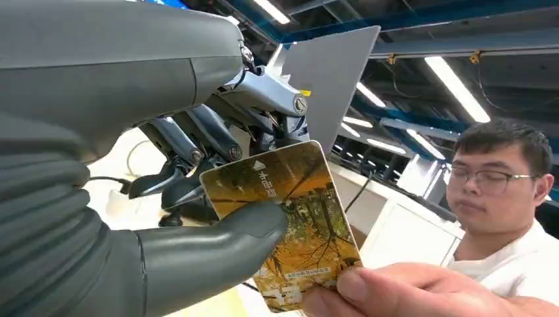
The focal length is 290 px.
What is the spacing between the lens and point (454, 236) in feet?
1.520

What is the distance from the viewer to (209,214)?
56.3 cm

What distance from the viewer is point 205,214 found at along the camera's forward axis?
22.23 inches

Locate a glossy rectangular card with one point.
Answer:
(292,217)
